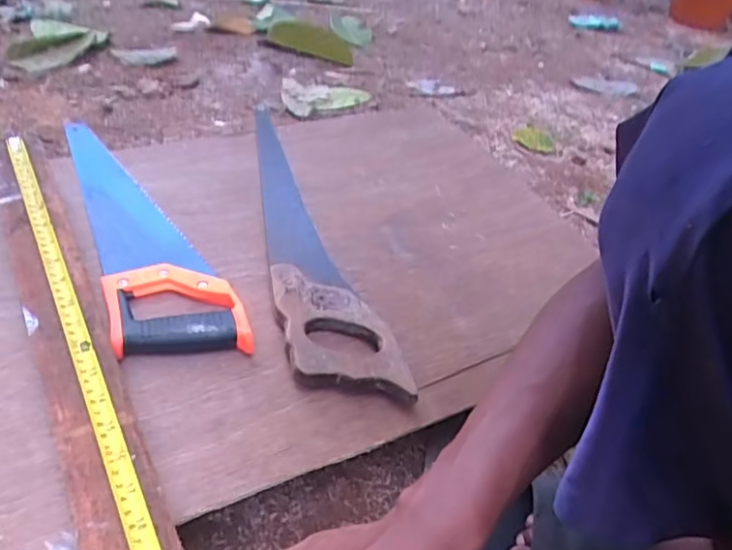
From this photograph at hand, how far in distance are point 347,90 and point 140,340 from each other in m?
0.804

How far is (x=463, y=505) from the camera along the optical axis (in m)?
0.368

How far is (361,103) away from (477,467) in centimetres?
87.1

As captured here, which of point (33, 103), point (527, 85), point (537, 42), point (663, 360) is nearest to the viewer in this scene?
point (663, 360)

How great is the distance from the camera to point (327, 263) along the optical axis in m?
0.615

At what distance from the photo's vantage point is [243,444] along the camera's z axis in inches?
17.92

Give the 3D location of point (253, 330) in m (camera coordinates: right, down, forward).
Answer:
(-0.106, 0.052, 0.535)

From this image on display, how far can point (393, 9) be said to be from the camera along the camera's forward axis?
5.361 feet

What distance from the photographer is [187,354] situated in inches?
19.73

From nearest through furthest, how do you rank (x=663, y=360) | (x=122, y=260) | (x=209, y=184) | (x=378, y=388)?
1. (x=663, y=360)
2. (x=378, y=388)
3. (x=122, y=260)
4. (x=209, y=184)

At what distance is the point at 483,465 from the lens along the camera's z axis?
0.383m

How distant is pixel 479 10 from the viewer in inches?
70.98

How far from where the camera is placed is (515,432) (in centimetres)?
39.2

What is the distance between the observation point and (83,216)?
23.84 inches

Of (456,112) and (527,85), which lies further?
(527,85)

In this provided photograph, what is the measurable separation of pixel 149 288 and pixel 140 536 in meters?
0.249

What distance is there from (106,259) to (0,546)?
0.287 metres

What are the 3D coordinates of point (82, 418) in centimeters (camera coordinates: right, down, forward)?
(-20.6, 10.4, 40.3)

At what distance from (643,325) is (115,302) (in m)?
0.439

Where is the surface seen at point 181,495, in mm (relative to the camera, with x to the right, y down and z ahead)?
(-138, 164, 419)

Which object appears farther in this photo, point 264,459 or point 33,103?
point 33,103

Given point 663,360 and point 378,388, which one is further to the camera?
point 378,388

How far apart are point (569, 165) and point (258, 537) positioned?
84.3cm
